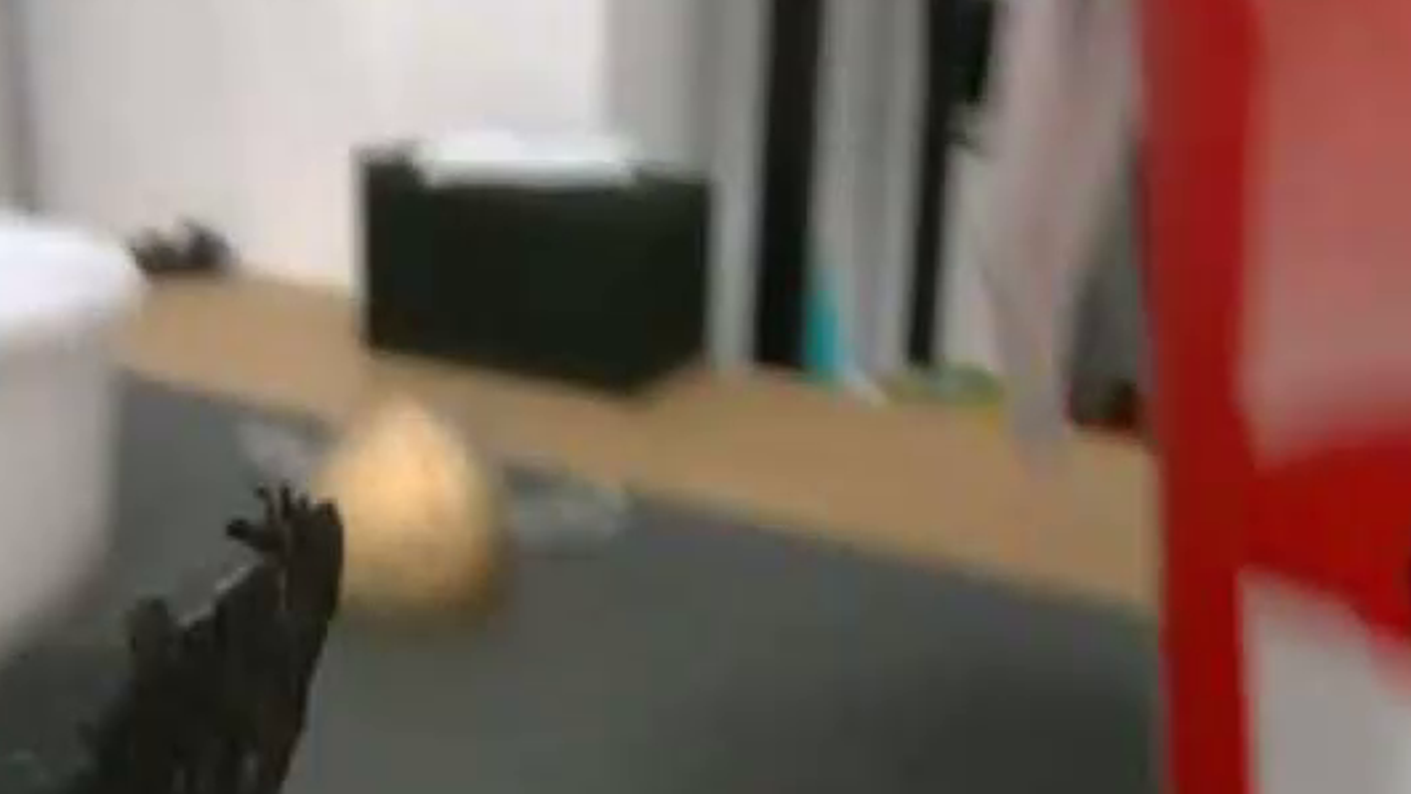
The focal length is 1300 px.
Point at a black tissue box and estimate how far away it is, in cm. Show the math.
Location: (576, 283)
Endpoints: (366, 259), (706, 285)
Span in pixels = √((706 − 366)² + (285 − 259)²) = 341 px
Actual span ≈ 22.1 cm
Depth = focal length × actual span ÷ span in pixels = 1300 × 22.1 ÷ 341 = 84.3 cm
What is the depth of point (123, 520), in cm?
59.5
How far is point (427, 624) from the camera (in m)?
0.533
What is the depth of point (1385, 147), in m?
0.179
